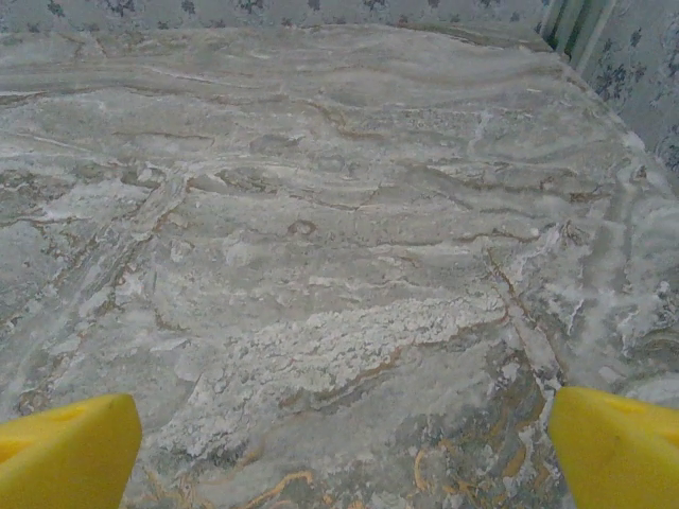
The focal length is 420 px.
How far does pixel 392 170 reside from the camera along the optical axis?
0.830 feet

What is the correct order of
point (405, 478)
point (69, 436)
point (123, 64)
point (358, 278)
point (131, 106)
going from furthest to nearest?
point (123, 64), point (131, 106), point (358, 278), point (405, 478), point (69, 436)

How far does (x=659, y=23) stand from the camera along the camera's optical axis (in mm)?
335

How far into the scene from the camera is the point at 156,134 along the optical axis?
27.3 cm

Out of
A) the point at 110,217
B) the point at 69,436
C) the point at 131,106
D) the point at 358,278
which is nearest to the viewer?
the point at 69,436

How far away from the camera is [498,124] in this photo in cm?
28.7

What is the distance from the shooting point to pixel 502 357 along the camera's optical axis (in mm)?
173

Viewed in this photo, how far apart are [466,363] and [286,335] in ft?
0.250

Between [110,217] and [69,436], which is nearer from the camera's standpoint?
[69,436]

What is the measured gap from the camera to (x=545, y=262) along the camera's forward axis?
0.207m

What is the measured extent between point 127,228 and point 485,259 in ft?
0.610

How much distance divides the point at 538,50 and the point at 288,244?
1.022ft

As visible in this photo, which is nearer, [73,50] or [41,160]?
[41,160]

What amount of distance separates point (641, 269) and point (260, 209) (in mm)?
199

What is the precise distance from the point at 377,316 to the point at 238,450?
0.255 feet

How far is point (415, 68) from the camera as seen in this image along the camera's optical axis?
338 millimetres

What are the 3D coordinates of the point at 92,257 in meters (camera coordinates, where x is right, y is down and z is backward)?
(-0.123, 0.001, -0.205)

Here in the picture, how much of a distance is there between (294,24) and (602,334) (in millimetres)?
366

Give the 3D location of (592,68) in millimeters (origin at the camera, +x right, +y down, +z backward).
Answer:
(250, -186, -408)

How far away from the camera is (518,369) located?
6.71 inches

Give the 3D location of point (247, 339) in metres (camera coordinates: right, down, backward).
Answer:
(-0.040, 0.036, -0.177)

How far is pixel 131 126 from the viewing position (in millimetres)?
278

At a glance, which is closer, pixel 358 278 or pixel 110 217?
pixel 358 278
